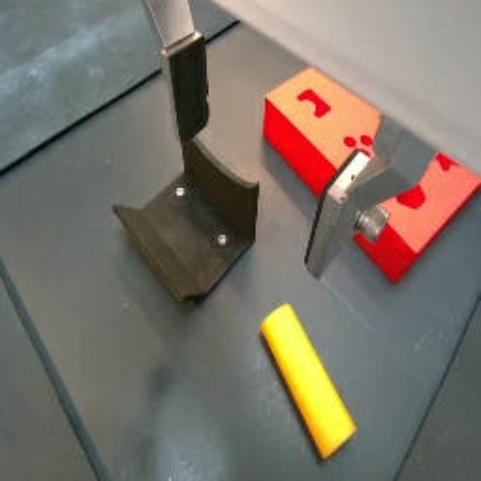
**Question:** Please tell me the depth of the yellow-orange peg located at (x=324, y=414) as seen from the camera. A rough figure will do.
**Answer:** Approximately 24 cm

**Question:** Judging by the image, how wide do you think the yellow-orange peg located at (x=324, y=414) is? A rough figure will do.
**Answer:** Approximately 3 cm

